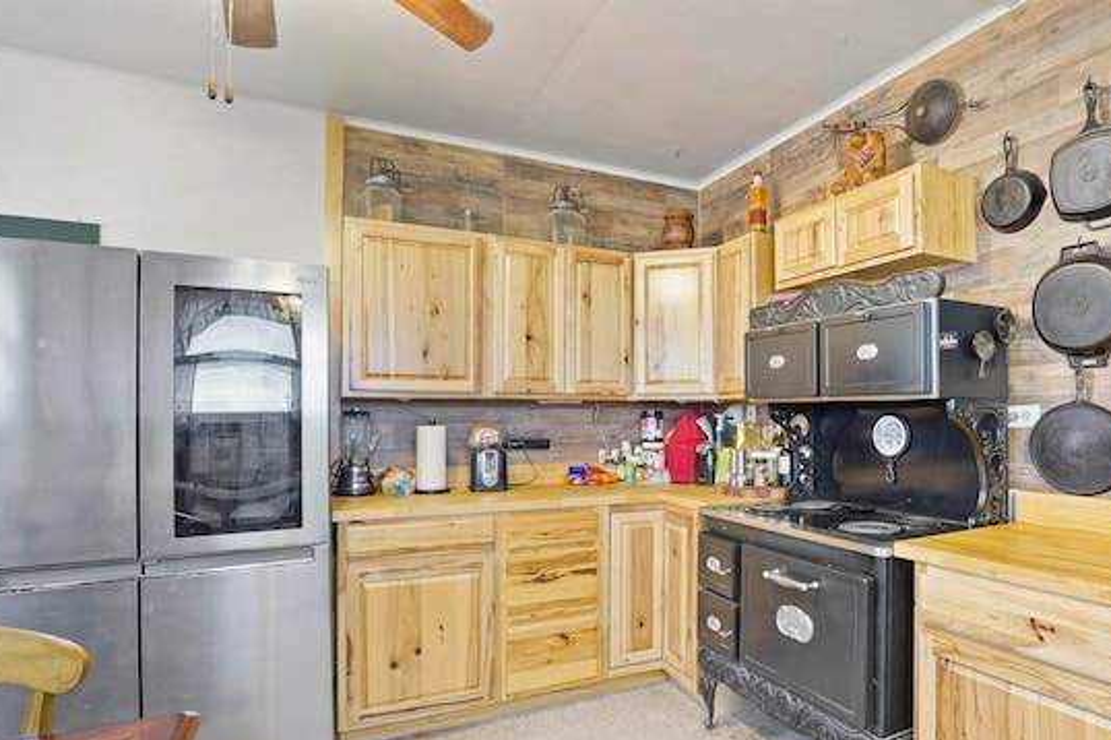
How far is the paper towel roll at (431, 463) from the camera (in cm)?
295.7
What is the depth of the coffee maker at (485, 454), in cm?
310.0
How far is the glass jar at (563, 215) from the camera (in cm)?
331.8
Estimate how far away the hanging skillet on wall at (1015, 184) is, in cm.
215.6
